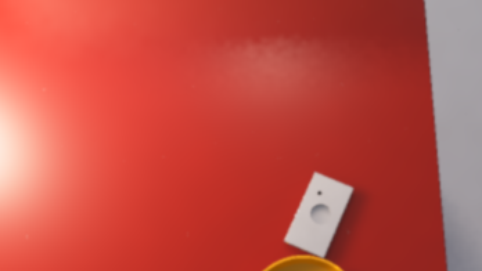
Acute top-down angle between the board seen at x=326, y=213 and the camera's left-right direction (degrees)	65°
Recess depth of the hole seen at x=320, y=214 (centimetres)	0.7 centimetres
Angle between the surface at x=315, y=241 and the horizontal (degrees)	0°
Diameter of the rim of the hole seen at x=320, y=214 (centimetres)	2.8 centimetres
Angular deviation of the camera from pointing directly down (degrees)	21°
